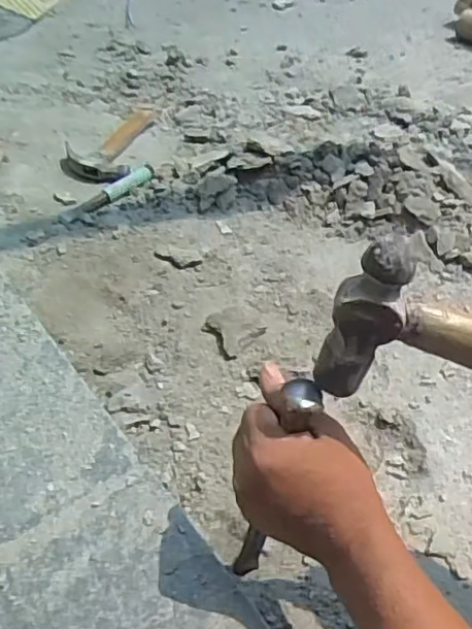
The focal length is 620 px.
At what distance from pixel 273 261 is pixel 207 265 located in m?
0.086

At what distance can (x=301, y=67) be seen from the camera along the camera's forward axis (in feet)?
4.639

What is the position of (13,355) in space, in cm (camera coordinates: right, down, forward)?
(-20.2, 4.0, 60.6)

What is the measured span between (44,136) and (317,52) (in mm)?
672

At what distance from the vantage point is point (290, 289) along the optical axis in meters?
0.784

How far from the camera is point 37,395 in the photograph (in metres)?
0.569

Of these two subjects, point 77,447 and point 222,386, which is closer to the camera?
point 77,447

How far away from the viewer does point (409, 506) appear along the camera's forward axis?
0.520 meters

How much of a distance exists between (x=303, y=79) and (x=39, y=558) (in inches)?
45.96

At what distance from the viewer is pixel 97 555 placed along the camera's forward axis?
457mm

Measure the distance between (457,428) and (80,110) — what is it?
969 mm

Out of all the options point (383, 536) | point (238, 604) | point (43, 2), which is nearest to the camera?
point (383, 536)

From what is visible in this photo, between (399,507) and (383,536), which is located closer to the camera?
(383,536)

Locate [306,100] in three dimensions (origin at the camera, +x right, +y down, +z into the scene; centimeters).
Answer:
(14.3, -41.6, 126.3)

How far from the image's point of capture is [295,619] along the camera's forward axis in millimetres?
447

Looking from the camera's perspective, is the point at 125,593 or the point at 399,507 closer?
the point at 125,593

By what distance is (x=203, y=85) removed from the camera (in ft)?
4.564

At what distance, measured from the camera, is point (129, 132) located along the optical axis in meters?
1.104

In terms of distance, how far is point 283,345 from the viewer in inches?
28.14

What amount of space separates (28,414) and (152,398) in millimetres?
137

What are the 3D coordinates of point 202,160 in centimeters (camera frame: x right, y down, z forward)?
(-4.7, -23.3, 99.8)

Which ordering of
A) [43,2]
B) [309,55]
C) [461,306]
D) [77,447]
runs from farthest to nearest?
1. [43,2]
2. [309,55]
3. [461,306]
4. [77,447]

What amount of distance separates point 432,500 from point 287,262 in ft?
1.304
